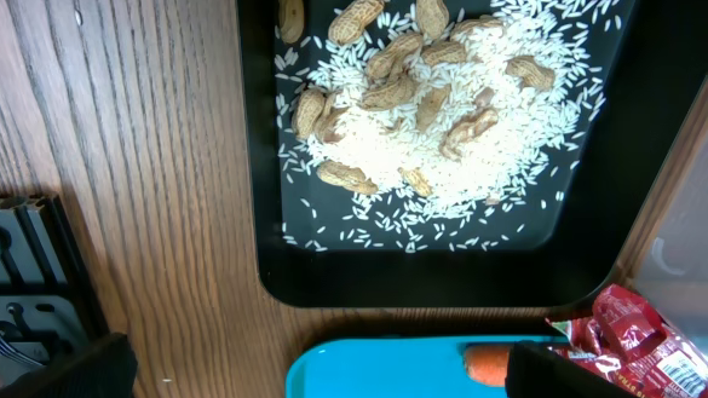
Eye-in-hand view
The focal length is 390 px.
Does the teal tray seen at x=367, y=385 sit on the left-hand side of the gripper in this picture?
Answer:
no
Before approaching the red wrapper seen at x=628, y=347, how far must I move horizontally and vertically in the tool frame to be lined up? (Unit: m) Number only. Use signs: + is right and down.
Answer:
+0.183, +0.100
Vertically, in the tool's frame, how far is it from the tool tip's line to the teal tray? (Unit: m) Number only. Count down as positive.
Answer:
+0.185
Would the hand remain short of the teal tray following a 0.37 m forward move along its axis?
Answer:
no
